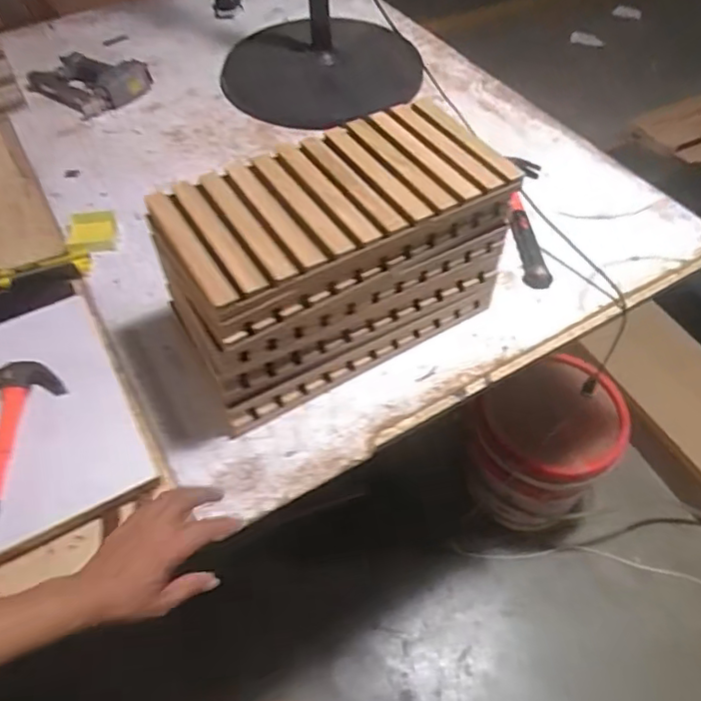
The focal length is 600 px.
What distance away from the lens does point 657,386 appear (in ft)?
4.103

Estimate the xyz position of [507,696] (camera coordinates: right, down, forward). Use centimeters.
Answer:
(31.4, 69.1, 120.8)

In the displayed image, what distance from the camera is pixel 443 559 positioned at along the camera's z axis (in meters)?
1.373

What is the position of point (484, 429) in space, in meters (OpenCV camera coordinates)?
(0.255, 0.151, 1.149)

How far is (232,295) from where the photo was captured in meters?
0.537

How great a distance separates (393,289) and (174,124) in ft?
1.884

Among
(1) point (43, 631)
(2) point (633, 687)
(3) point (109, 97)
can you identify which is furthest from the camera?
(2) point (633, 687)

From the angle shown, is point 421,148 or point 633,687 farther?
point 633,687

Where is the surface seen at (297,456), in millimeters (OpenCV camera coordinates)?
(-57, 114, 651)

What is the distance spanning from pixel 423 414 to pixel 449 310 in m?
0.136

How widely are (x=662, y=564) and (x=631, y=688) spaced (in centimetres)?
29.9

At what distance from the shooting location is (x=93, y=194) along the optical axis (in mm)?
899

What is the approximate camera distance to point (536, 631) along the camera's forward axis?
1.265 meters

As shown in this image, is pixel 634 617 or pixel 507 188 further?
pixel 634 617

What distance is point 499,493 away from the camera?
1249mm

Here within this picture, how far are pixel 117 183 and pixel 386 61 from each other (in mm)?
489

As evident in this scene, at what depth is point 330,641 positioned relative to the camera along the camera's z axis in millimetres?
1299

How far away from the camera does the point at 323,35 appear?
1122 millimetres

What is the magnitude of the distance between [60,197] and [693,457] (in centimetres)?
128.8

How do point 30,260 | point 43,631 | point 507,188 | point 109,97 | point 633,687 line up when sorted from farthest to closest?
point 633,687 → point 109,97 → point 30,260 → point 507,188 → point 43,631

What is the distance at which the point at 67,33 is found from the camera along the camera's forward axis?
3.733 feet

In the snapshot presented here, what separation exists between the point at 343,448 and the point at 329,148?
32.5 cm
